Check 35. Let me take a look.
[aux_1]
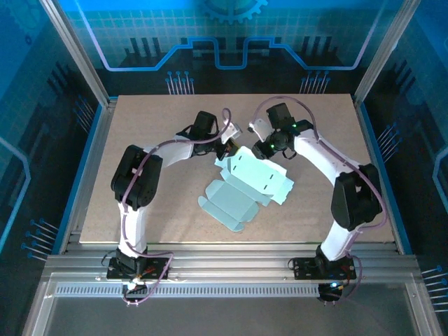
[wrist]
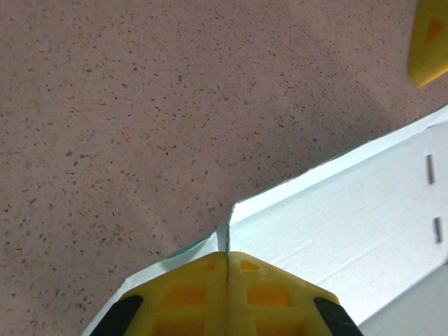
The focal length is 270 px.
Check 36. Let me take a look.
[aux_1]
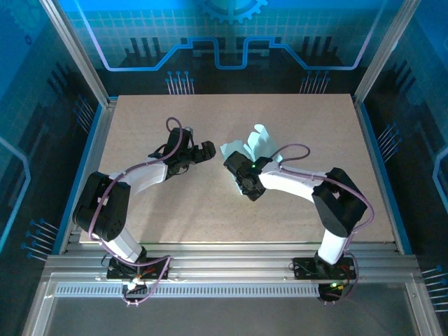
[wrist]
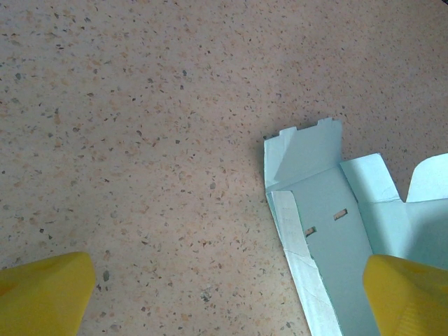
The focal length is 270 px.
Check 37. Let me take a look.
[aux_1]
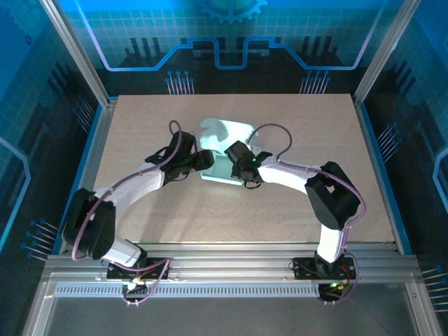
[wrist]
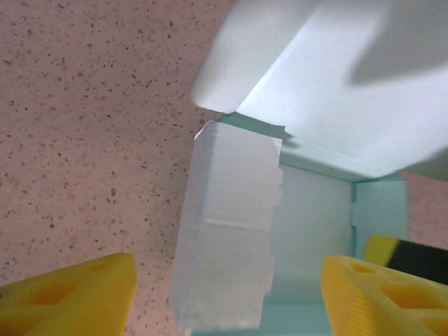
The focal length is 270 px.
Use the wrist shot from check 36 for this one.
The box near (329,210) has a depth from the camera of 24.1cm.
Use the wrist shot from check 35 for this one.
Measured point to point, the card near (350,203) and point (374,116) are 11.1cm apart.
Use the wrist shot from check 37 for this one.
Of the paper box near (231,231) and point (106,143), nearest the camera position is the paper box near (231,231).
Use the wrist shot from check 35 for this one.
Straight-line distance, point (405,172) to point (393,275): 8.3cm.
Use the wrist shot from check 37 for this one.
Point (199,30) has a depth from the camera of 23.0cm.
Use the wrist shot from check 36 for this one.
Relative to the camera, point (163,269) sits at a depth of 16.7cm.
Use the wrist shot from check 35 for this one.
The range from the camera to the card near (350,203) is 20.2cm.
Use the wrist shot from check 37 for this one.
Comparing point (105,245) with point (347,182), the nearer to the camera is point (105,245).
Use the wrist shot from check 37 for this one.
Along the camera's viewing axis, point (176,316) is 12.5cm out.
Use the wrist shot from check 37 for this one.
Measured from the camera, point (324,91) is 11.7cm away.
